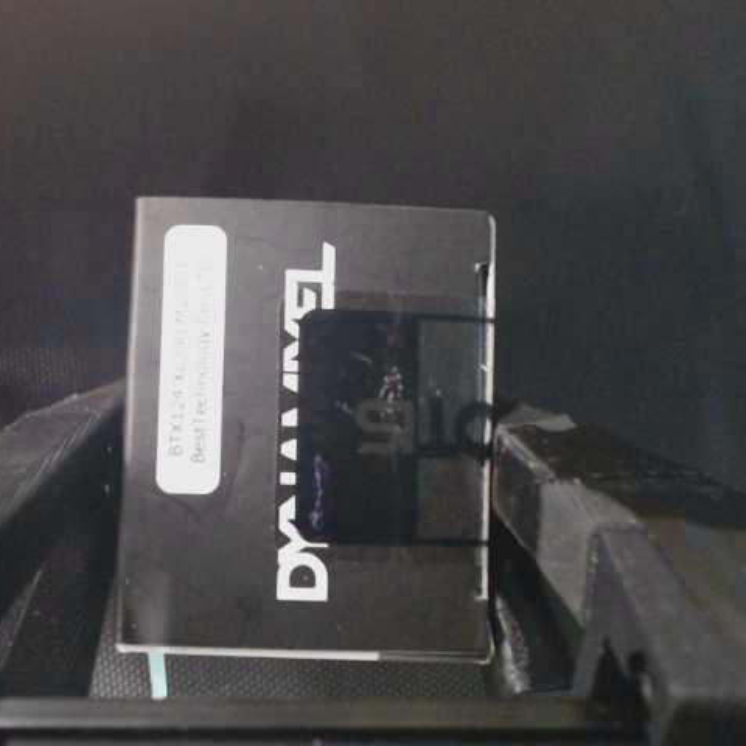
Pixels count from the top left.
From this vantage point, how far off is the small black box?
The small black box sits about 135 mm away.
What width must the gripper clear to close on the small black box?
Around 48 mm, I'd say.
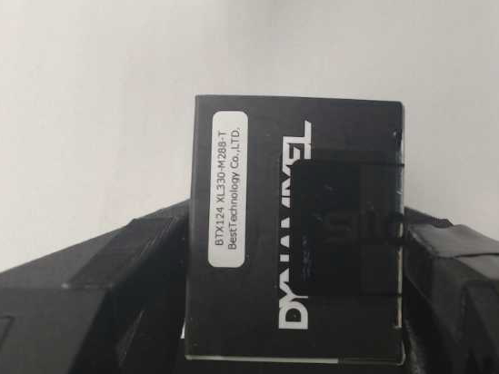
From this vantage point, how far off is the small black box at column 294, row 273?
The small black box at column 294, row 273 sits about 128 mm away.
